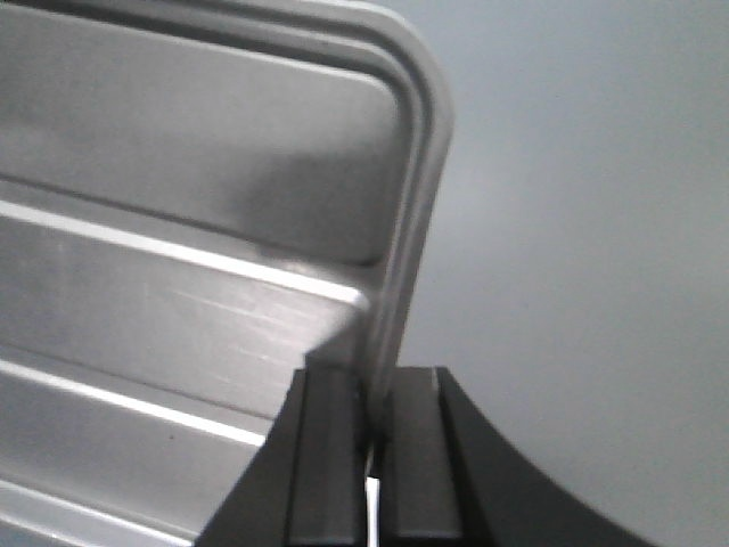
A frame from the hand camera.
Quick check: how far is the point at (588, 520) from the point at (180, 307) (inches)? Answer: Straight-line distance, the point at (588, 520) to the point at (180, 307): 3.7 in.
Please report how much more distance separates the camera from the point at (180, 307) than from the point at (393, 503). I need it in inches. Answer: Relative to the camera, the point at (180, 307) is deeper than the point at (393, 503) by 1.9 in.
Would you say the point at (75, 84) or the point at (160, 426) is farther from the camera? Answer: Of the pair the point at (75, 84) and the point at (160, 426), the one farther out is the point at (160, 426).
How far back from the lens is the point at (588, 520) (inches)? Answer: The point at (588, 520) has a depth from the camera of 2.6 in.
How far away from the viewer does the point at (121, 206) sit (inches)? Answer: The range from the camera to the point at (121, 206) is 4.9 in.
